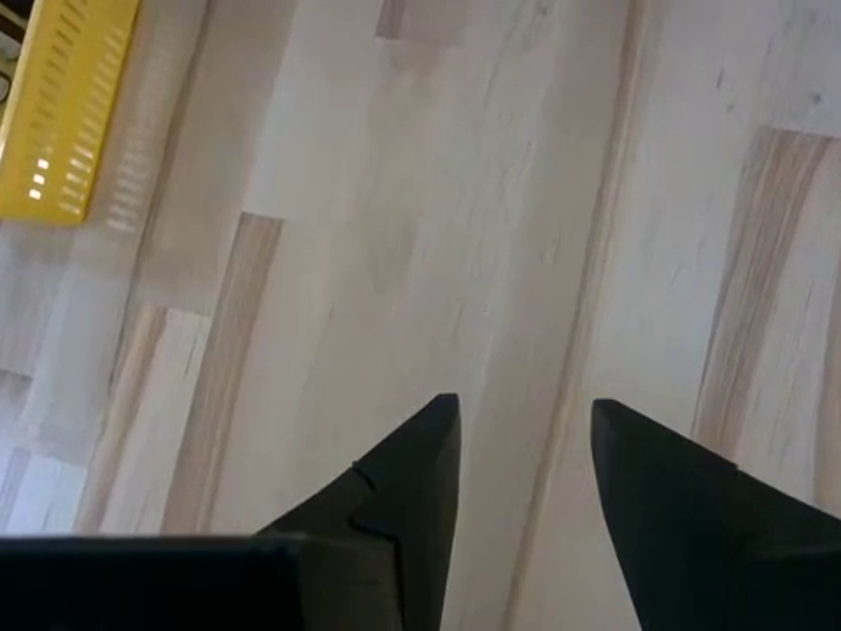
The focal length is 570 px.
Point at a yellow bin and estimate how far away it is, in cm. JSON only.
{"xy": [4, 158], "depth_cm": 22.8}
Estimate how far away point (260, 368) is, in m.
0.258
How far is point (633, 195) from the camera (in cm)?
24.1
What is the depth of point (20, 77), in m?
0.230
